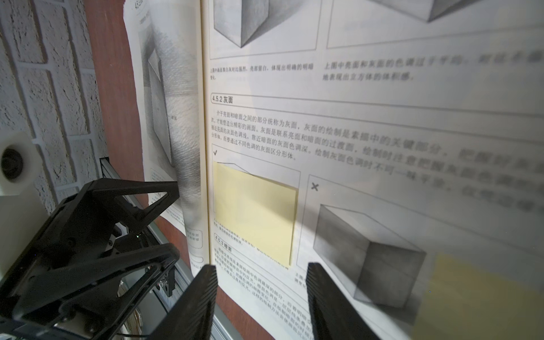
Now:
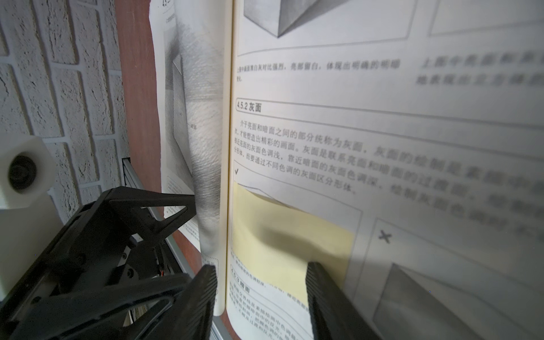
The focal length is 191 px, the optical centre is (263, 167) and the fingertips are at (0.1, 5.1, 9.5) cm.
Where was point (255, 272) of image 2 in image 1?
[236, 232]
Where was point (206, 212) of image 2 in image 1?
[188, 190]
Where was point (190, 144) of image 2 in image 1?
[171, 133]
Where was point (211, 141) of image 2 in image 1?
[190, 129]
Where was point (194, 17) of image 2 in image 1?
[170, 27]
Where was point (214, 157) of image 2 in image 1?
[194, 142]
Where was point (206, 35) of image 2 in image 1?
[181, 42]
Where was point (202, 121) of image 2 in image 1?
[182, 112]
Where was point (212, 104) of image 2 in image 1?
[189, 98]
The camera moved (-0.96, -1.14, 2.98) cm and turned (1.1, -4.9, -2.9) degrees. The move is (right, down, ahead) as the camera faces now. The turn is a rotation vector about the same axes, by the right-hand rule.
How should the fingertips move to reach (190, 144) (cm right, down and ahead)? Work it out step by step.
Match in image 1: (171, 133)
Lens distortion: small, but non-square pixels can throw off triangulation
Estimated depth ≈ 13.3 cm
Right of the camera = (x - centre x) × depth / focal length = (190 - 263) × 13.3 / 191 = -5.1 cm
Down from the camera = (y - centre y) × depth / focal length = (144 - 167) × 13.3 / 191 = -1.6 cm
From the fingertips = (right, down, depth) - fingertips = (-5.1, -1.6, 13.3) - (0.1, 5.1, 9.5) = (-5.2, -6.7, 3.8) cm
Between the fingers? no
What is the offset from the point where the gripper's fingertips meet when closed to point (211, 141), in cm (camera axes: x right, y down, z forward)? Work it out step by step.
Match in image 1: (190, 129)
Lens distortion: small, but non-square pixels can throw off triangulation
Estimated depth ≈ 12.5 cm
Right of the camera = (x - centre x) × depth / focal length = (211 - 263) × 12.5 / 191 = -3.4 cm
Down from the camera = (y - centre y) × depth / focal length = (141 - 167) × 12.5 / 191 = -1.7 cm
From the fingertips = (right, down, depth) - fingertips = (-3.4, -1.7, 12.5) - (0.1, 5.1, 9.5) = (-3.5, -6.8, 3.0) cm
Between the fingers? no
